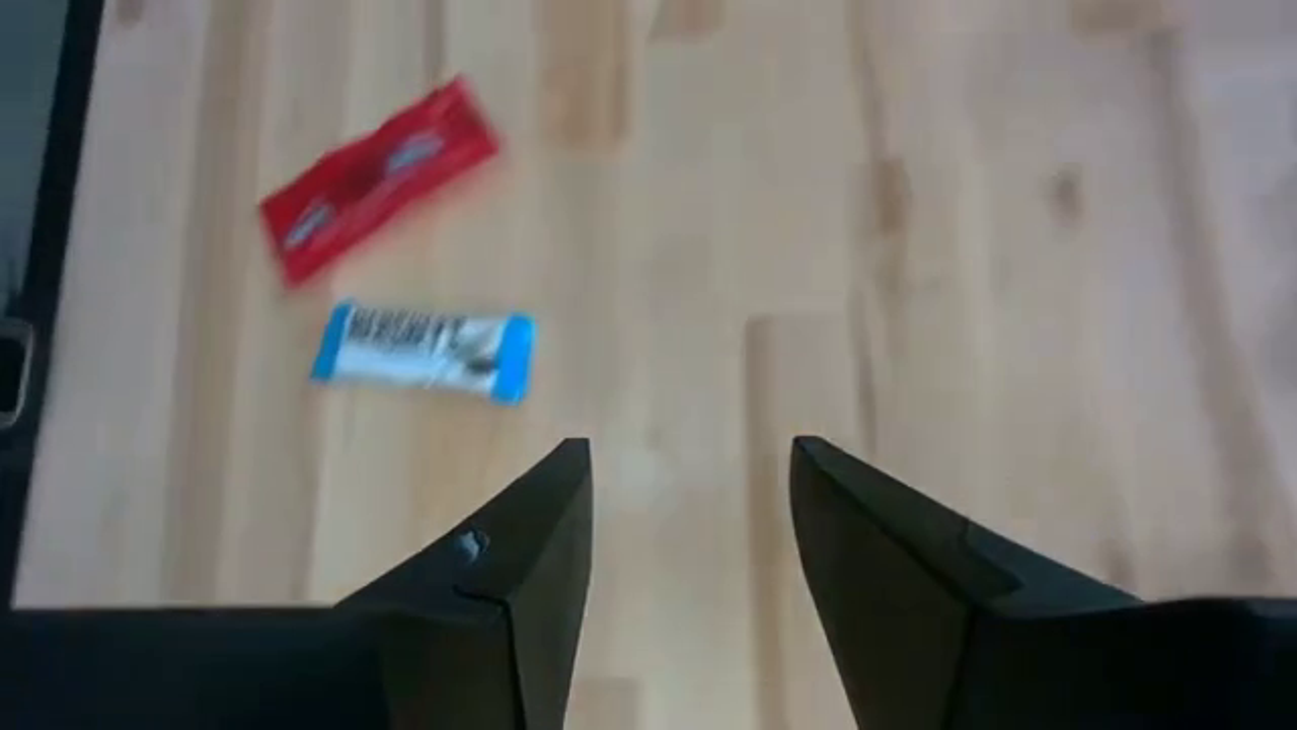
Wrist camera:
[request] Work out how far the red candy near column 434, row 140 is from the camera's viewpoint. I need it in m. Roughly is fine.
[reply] approximately 0.29 meters
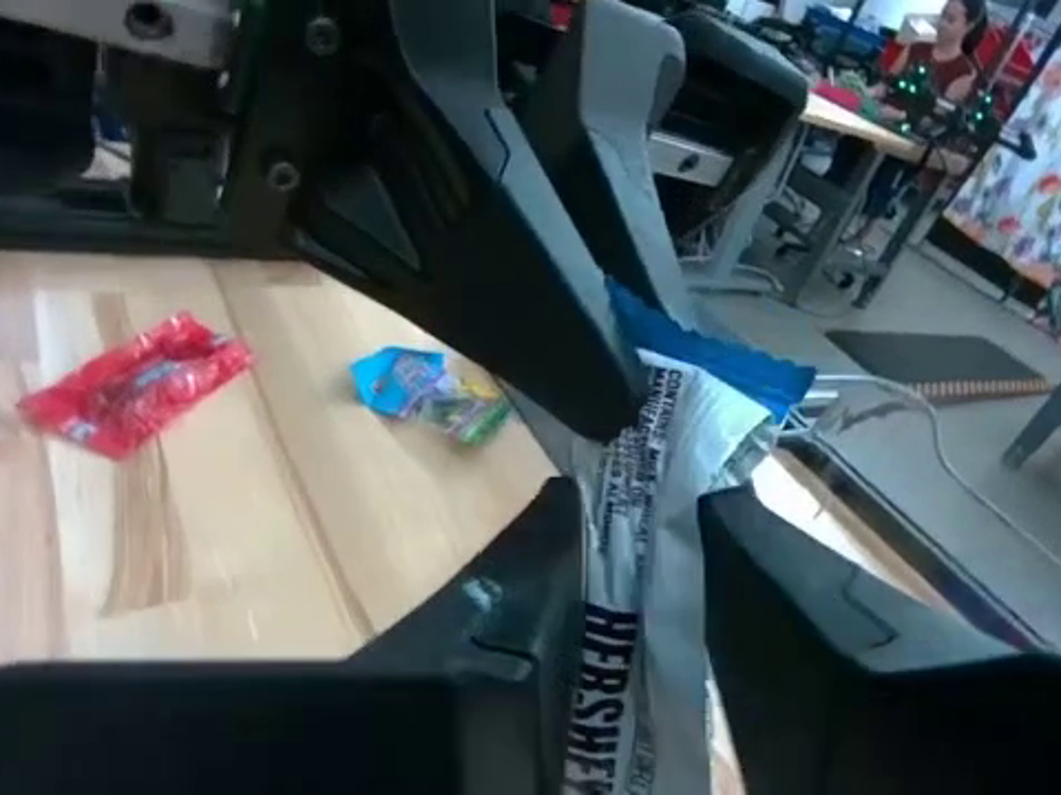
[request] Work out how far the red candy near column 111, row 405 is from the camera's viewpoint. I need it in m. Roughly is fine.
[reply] approximately 0.35 meters
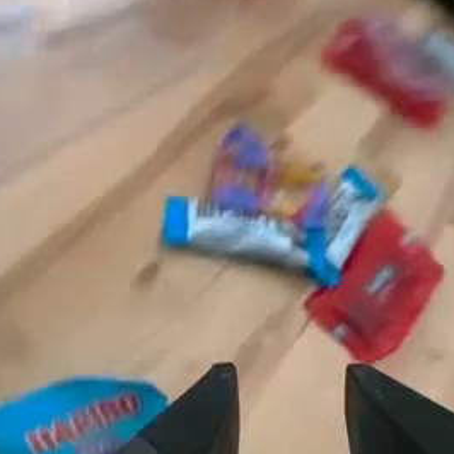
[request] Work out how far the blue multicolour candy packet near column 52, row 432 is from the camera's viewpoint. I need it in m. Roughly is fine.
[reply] approximately 0.23 meters
